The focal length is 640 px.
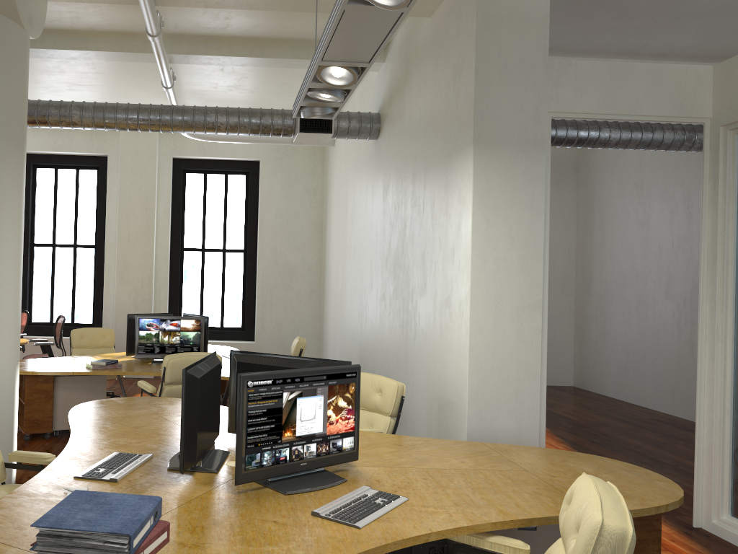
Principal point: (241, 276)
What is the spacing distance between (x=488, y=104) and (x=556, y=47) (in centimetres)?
328

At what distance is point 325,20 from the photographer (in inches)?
260

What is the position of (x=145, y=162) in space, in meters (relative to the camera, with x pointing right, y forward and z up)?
(-1.68, 11.25, 2.01)

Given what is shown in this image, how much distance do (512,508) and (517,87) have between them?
3150 mm

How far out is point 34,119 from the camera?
24.2ft

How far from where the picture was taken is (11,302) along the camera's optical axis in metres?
4.96

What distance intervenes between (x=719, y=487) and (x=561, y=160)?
27.5 ft

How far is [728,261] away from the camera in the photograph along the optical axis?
459 centimetres

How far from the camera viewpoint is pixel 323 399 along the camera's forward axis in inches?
126

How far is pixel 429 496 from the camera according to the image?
2.97 m

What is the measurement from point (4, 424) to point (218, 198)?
14784 millimetres

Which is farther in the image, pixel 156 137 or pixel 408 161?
pixel 156 137

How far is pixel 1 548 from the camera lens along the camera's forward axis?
7.43 ft

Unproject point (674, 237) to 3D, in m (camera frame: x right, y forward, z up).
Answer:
(6.22, 9.18, 0.56)

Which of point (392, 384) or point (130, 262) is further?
point (130, 262)

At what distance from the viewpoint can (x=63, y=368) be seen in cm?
680

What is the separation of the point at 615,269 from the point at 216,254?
437 inches

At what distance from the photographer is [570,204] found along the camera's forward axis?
11.7m

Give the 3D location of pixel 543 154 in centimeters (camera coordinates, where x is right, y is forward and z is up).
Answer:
(221, 468, 90)

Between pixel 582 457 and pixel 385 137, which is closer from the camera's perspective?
pixel 582 457

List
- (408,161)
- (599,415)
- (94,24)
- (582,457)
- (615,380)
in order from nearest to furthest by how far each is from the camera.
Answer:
(582,457), (408,161), (94,24), (599,415), (615,380)

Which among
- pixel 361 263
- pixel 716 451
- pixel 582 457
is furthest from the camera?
pixel 361 263

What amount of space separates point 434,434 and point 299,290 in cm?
634
